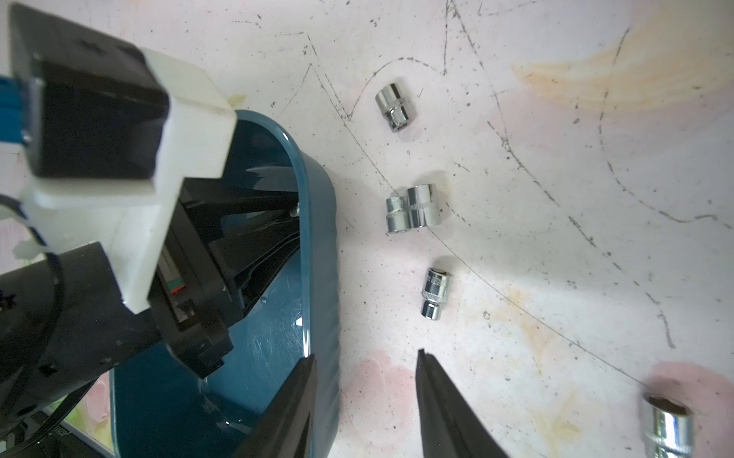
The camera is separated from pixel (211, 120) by 3.2 in.
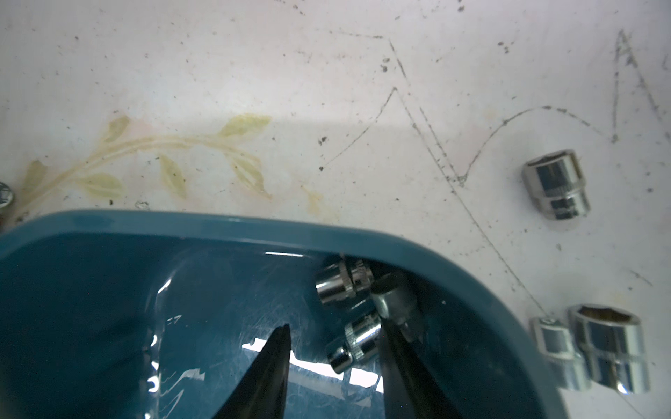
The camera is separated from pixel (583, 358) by 3.9 in.
